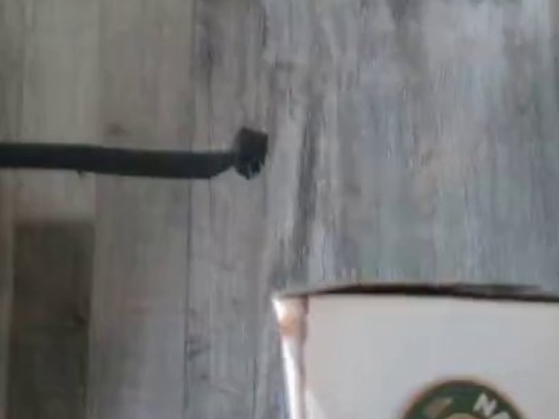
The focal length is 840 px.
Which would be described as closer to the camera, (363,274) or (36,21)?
(363,274)

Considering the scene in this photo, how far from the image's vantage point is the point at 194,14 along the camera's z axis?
23.58 inches

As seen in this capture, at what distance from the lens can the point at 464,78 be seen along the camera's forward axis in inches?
22.92

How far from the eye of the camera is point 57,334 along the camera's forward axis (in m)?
0.57

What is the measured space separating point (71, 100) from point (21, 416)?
0.22m

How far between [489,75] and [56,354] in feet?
1.16

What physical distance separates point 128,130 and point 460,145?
0.758ft

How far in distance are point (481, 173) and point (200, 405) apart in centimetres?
24.7

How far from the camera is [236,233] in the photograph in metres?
0.58

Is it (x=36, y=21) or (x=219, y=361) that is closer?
(x=219, y=361)

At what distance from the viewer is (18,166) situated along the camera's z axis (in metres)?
0.59

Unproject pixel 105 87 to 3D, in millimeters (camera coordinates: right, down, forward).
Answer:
(-123, -87, 596)

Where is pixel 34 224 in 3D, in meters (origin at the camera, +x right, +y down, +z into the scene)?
(-0.171, 0.011, 0.586)

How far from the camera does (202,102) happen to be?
0.59 meters

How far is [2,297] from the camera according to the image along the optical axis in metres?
0.58

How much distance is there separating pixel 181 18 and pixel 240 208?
142 mm

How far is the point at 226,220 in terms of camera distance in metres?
0.58

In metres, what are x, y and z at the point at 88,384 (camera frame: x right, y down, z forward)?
(-0.129, 0.119, 0.569)

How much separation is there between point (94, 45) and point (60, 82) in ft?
0.12

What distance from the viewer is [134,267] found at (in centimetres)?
57.8
